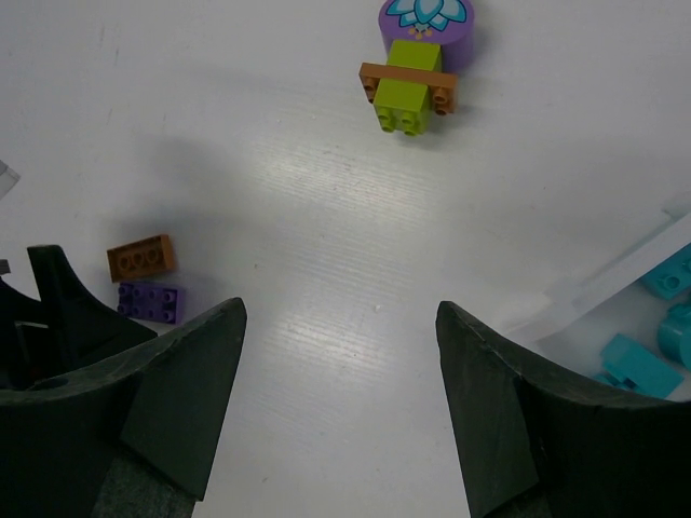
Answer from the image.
> After a horizontal flip of the picture, which one should I tell a viewer is the leftmost, the orange plastic brick seen at (137, 259) or the lime green lego seen at (402, 101)?
The lime green lego.
> Should a hand pushing the orange plastic brick seen at (137, 259) toward the gripper rest on its right side, camera's view?
No.
> With pixel x growing to the right, is the purple lego seen at (145, 301)'s x-coordinate larger or smaller than the gripper's in the camera image?
Smaller.
> Which side of the purple lego seen at (145, 301) do I nudge, right or left, so it ends up closer to the middle of the image?
Left.
